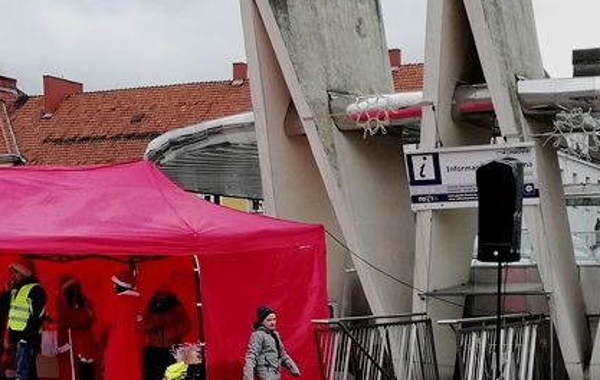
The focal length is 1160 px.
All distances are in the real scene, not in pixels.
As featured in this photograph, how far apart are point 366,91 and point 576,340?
599 cm

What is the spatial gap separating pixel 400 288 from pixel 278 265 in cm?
621

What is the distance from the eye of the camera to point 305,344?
46.6ft

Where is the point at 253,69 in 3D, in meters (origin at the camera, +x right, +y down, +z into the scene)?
(-0.73, -1.91, 18.83)

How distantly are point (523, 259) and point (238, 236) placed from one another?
8.86 metres

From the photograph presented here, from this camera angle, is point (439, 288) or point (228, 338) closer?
point (228, 338)

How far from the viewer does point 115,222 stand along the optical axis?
41.8 feet

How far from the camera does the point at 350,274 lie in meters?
21.9

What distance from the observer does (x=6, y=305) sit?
45.6 ft

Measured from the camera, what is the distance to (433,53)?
17.5m

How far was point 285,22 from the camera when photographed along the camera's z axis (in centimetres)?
1838

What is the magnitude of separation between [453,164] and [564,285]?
2704 millimetres

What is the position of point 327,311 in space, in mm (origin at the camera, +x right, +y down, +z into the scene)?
(348, 1546, 14683)

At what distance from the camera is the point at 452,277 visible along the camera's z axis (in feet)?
63.6

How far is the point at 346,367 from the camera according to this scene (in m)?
14.6

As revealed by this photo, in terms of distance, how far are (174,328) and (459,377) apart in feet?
16.2

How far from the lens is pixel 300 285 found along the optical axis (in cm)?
1420

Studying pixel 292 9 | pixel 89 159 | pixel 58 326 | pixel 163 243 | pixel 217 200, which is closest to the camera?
pixel 163 243

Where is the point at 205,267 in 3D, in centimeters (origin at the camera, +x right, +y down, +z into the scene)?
(-104, 84, 1266)

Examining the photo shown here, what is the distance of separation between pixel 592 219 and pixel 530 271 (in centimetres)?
138

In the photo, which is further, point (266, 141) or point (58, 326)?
point (266, 141)

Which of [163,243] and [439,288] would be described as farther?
[439,288]

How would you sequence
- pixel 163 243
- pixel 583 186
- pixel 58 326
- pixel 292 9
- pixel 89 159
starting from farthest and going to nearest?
pixel 89 159, pixel 583 186, pixel 292 9, pixel 58 326, pixel 163 243
